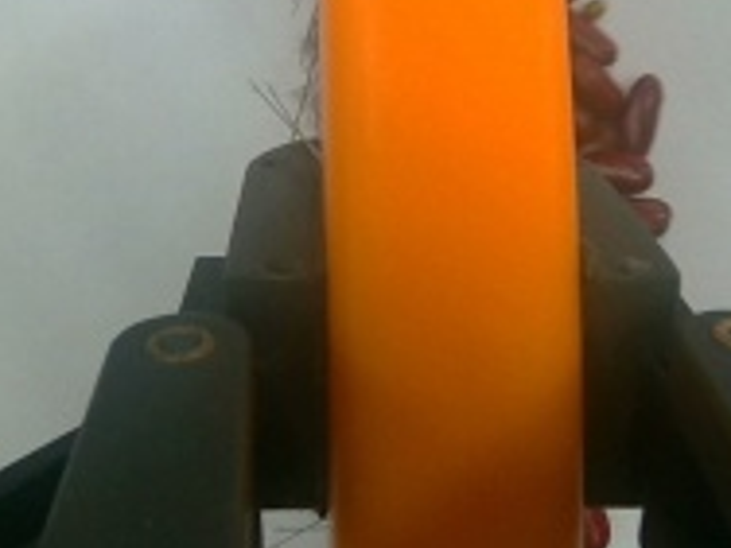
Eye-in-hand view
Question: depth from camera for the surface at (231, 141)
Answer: The depth is 170 mm.

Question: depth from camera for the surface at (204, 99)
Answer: The depth is 171 mm.

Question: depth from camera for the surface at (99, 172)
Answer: The depth is 172 mm.

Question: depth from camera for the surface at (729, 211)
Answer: The depth is 163 mm.

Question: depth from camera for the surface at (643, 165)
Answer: The depth is 162 mm.

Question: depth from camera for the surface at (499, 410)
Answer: The depth is 71 mm.

